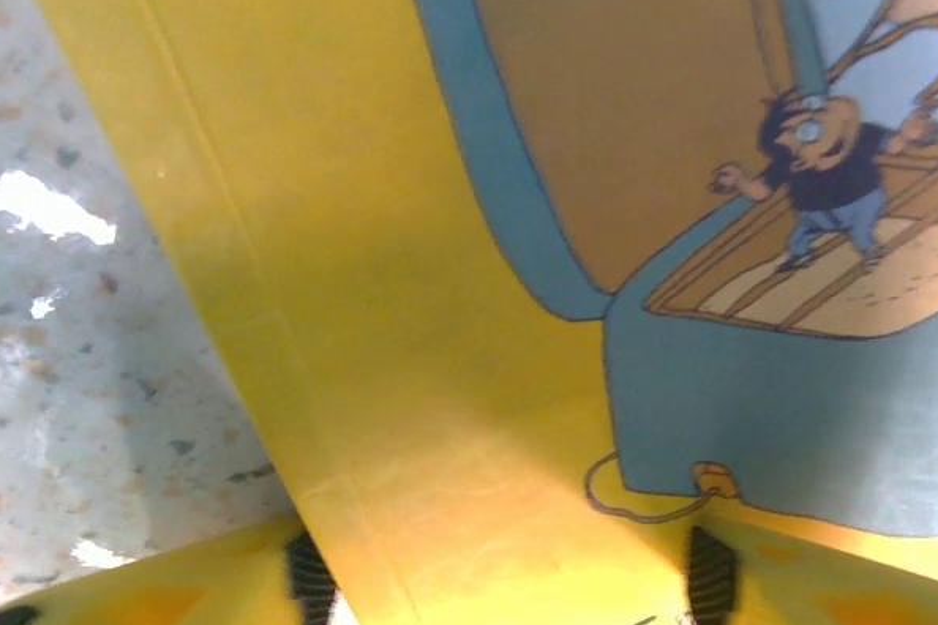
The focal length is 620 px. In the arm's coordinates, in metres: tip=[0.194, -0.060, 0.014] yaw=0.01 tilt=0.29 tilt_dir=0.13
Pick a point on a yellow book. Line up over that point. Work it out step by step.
Yellow book: at (389, 259)
Spot straight below the gripper: (507, 546)
Error right in the picture ≈ -0.014 m
Error up in the picture ≈ 0.047 m
Picture right, in the arm's axes = (cos(yaw), sin(yaw)) = (cos(0.01), sin(0.01)) = (1.000, 0.010)
Picture up, in the arm's axes = (-sin(yaw), cos(yaw)) = (-0.010, 1.000)
Move = error right × picture right + error up × picture up = -0.014 × (1.000, 0.010) + 0.047 × (-0.010, 1.000) = (-0.014, 0.047) m
Goal = tip + move = (0.194, -0.060) + (-0.014, 0.047) = (0.180, -0.013) m
Distance to move = √((-0.014)² + 0.047²) = 0.049 m
Lined up before moving (within 0.02 m)? 0.049 ≥ 0.02, so no
